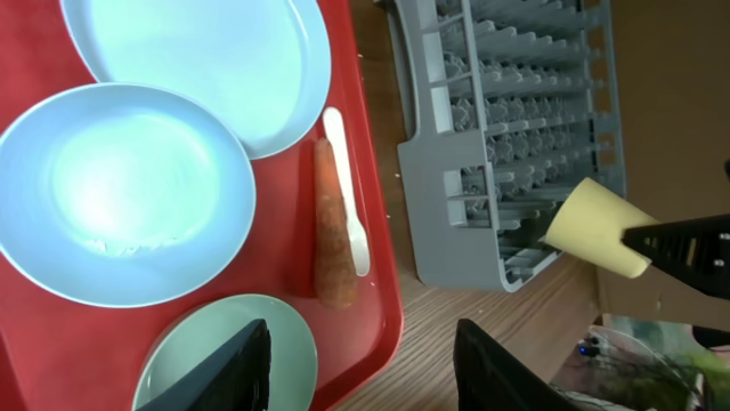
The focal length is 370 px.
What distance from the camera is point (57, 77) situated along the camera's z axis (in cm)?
21.3

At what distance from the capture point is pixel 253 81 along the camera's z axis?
291 millimetres

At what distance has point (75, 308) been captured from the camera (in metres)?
0.22

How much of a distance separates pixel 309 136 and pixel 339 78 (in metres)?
0.07

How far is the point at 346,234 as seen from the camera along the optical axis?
12.53 inches

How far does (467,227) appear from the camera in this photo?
36.8 cm

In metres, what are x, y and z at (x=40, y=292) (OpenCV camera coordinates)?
(-0.183, 0.048, 0.207)

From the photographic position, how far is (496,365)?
68 millimetres

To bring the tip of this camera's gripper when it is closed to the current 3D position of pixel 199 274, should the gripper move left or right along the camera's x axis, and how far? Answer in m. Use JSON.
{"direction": "left", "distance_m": 0.099}

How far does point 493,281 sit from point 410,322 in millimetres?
107

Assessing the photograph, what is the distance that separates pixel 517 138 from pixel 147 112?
489 millimetres

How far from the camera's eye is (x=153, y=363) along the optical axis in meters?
0.23

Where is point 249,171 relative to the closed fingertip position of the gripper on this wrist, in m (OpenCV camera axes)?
(-0.068, -0.054, 0.124)

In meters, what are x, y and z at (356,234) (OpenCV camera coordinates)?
(-0.008, 0.026, 0.349)

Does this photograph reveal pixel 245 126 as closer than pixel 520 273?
Yes

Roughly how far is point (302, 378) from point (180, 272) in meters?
0.12

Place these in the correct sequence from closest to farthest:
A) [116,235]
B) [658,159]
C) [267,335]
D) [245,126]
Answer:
[267,335]
[116,235]
[245,126]
[658,159]

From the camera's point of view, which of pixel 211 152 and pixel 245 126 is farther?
pixel 245 126

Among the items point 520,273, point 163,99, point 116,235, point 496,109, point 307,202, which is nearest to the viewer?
point 163,99

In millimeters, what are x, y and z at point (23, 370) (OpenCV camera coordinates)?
(-188, 90, 201)

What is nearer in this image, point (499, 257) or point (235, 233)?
point (235, 233)

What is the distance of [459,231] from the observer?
375 mm

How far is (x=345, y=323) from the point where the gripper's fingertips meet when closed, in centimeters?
26.5

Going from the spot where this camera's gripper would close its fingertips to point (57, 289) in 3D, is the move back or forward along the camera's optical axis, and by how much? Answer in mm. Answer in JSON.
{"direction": "forward", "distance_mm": 86}

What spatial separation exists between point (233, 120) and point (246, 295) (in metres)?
0.13

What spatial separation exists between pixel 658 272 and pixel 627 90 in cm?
37.4

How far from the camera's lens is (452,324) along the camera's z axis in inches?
18.25
